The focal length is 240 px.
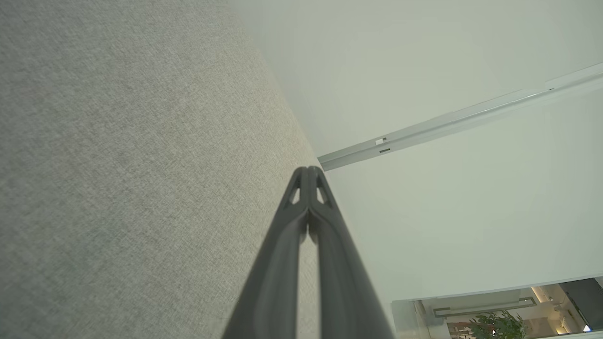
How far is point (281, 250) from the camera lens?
6.5 cm

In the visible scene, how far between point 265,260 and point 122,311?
4.90 inches

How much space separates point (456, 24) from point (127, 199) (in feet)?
2.394

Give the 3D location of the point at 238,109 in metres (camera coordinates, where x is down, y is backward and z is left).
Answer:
(-0.071, -0.266, 0.072)

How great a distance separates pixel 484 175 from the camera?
0.779 metres

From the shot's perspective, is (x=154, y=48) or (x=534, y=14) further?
(x=534, y=14)

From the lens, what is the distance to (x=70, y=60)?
131mm

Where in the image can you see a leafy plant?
(491, 326)

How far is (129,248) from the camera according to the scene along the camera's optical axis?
13.7 cm

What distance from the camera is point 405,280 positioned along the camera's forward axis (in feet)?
3.843

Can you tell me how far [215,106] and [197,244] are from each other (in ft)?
0.439

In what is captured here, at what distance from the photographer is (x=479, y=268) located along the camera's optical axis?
1.045 metres

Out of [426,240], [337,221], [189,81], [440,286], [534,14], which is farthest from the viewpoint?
[440,286]

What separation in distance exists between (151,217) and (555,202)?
1170mm

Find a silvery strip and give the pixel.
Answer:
(462, 119)

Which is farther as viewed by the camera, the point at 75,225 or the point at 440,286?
the point at 440,286

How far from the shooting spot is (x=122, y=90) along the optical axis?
0.506 feet

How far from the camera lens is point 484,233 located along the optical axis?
0.924 meters

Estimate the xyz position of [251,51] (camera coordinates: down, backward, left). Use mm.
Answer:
(-184, -350, 76)
